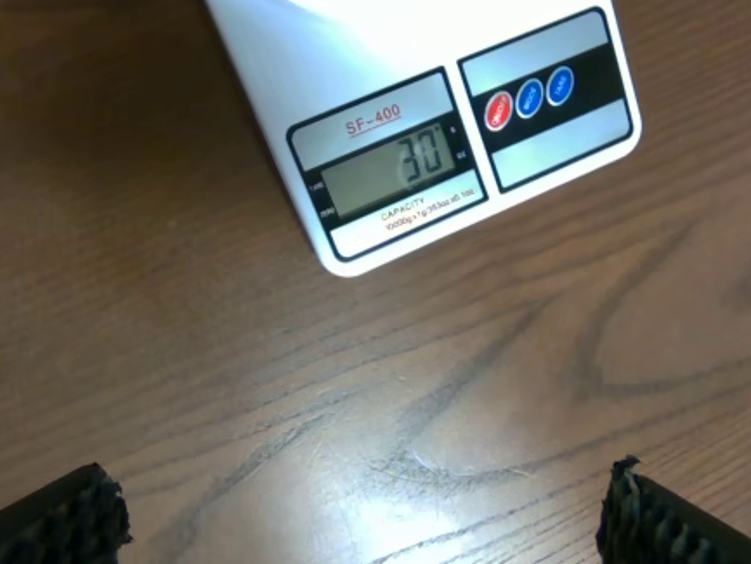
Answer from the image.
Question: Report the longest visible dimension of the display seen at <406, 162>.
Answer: Approx. 5.1 centimeters.

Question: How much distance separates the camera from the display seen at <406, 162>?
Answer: Approx. 22.2 centimeters.

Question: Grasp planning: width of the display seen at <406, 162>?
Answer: Approx. 1.9 centimeters.

